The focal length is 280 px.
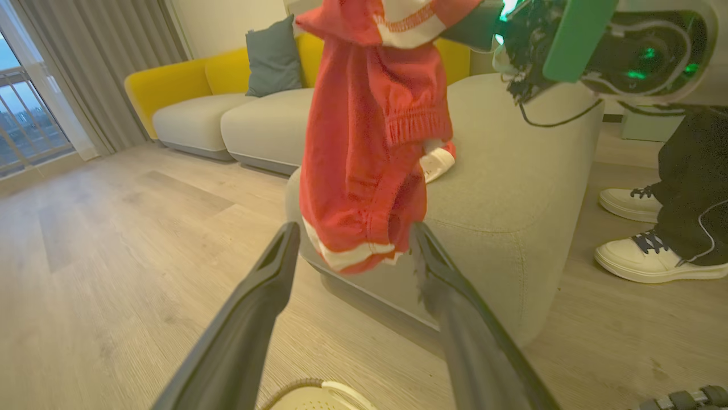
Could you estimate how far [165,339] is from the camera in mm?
710

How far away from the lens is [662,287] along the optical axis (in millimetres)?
607

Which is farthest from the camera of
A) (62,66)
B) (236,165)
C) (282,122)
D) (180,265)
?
(62,66)

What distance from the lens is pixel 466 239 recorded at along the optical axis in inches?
15.25

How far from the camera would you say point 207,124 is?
67.19 inches

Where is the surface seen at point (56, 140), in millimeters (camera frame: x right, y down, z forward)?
(-2990, -548, 2591)

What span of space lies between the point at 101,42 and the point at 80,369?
3343 mm

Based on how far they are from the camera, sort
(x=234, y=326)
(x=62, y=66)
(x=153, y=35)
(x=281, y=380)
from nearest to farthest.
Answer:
(x=234, y=326) → (x=281, y=380) → (x=62, y=66) → (x=153, y=35)

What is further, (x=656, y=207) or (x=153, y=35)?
(x=153, y=35)

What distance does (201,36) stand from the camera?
2.912 m

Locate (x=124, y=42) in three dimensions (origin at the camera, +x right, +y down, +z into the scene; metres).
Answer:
(-2.445, -1.591, 2.769)

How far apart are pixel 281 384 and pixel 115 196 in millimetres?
1824

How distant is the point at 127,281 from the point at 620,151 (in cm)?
202.1

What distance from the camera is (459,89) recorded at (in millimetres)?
956

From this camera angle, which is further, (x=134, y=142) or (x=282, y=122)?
(x=134, y=142)

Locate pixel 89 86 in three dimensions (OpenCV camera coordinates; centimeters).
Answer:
(-267.6, -108.6, 261.7)

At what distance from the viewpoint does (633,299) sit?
599 mm

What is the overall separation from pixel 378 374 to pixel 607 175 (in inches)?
44.29

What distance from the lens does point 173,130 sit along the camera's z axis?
2108 mm

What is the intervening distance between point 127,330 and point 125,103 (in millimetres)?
3106

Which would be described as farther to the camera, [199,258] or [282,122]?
[282,122]

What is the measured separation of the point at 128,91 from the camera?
2350 mm

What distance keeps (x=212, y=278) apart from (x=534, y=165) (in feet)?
3.060
